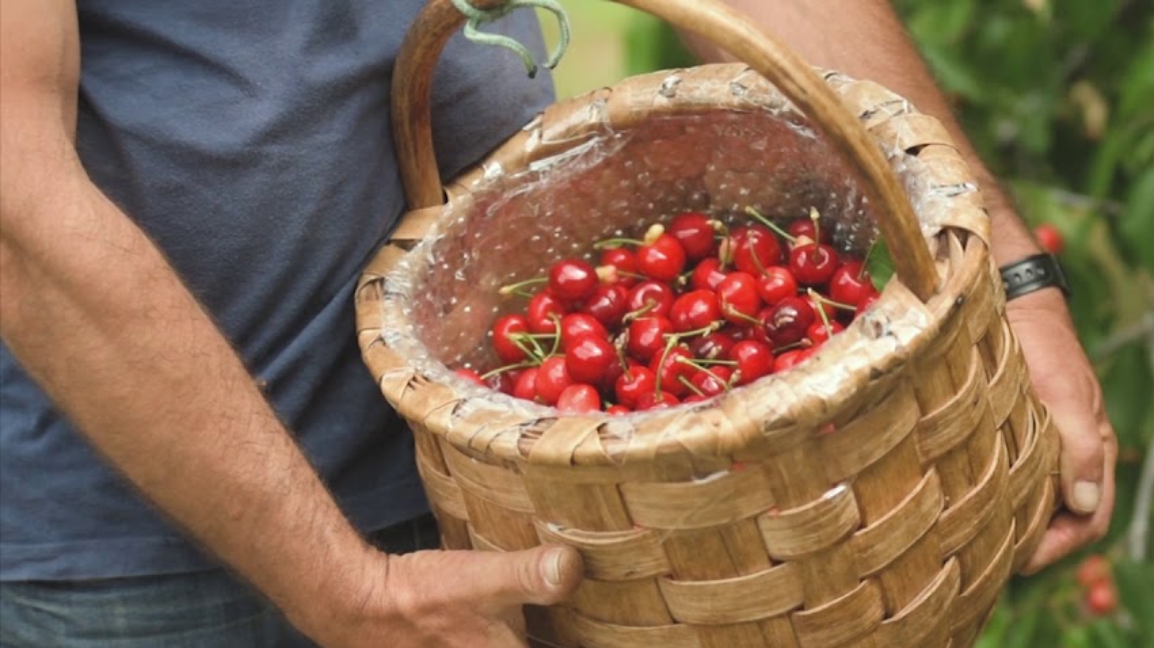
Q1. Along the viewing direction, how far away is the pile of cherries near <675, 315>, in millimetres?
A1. 1258 mm

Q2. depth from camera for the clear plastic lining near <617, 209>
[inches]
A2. 52.1 in

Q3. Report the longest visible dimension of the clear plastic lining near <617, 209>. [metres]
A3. 0.315 m

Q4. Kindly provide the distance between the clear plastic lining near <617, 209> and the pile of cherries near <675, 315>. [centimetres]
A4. 9.7 cm

